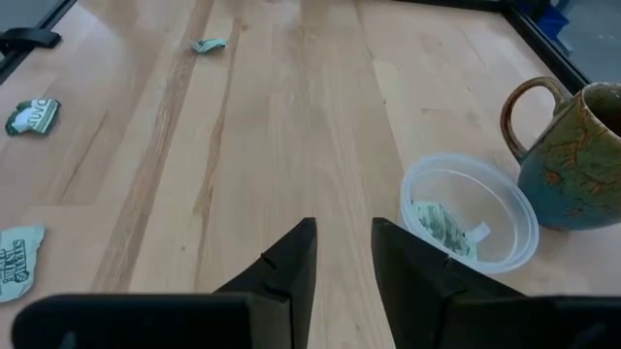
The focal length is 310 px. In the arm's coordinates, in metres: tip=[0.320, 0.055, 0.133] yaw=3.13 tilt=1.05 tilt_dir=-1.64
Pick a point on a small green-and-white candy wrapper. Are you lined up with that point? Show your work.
Small green-and-white candy wrapper: at (33, 117)
Where the gripper would land if lowered straight down: (310, 329)
Error right in the picture ≈ -0.267 m
Error up in the picture ≈ 0.174 m
Picture right, in the arm's axes = (cos(yaw), sin(yaw)) = (cos(3.13), sin(3.13)) = (-1.000, 0.012)
Picture up, in the arm's axes = (-sin(yaw), cos(yaw)) = (-0.012, -1.000)
Move = error right × picture right + error up × picture up = -0.267 × (-1.000, 0.012) + 0.174 × (-0.012, -1.000) = (0.265, -0.177) m
Target = tip + move = (0.320, 0.055) + (0.265, -0.177) = (0.585, -0.122) m
Distance to move = √(0.265² + (-0.177)²) = 0.319 m
Lined up (within 0.02 m)? 0.319 ≥ 0.02, so no
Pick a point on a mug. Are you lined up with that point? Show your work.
Mug: at (570, 164)
Where the gripper would land if lowered straight down: (310, 329)
Error right in the picture ≈ 0.196 m
Error up in the picture ≈ 0.105 m
Picture right, in the arm's axes = (cos(yaw), sin(yaw)) = (cos(3.13), sin(3.13)) = (-1.000, 0.012)
Picture up, in the arm's axes = (-sin(yaw), cos(yaw)) = (-0.012, -1.000)
Move = error right × picture right + error up × picture up = 0.196 × (-1.000, 0.012) + 0.105 × (-0.012, -1.000) = (-0.197, -0.103) m
Target = tip + move = (0.320, 0.055) + (-0.197, -0.103) = (0.123, -0.048) m
Distance to move = √((-0.197)² + (-0.103)²) = 0.222 m
Lined up (within 0.02 m)? 0.222 ≥ 0.02, so no
